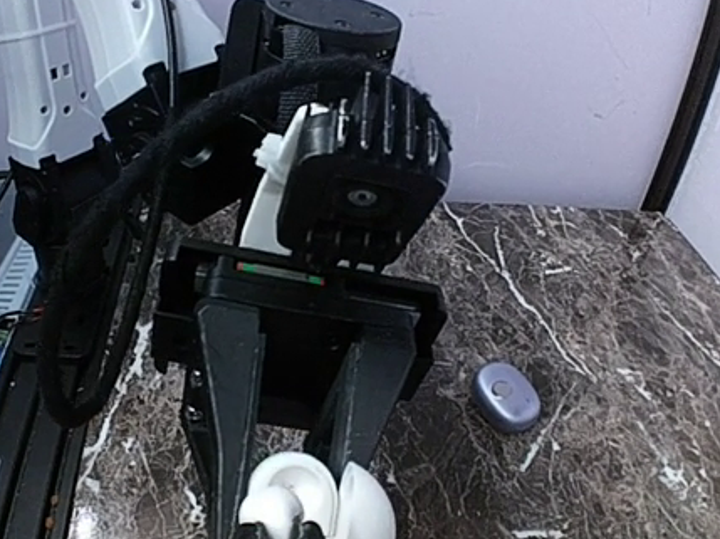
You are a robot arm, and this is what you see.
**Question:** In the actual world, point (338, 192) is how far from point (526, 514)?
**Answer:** 33.3 cm

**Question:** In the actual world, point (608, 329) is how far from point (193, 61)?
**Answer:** 46.7 cm

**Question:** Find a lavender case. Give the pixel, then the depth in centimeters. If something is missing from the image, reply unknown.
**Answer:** (507, 395), 43.0 cm

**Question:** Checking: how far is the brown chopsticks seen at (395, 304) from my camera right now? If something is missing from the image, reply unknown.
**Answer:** unknown

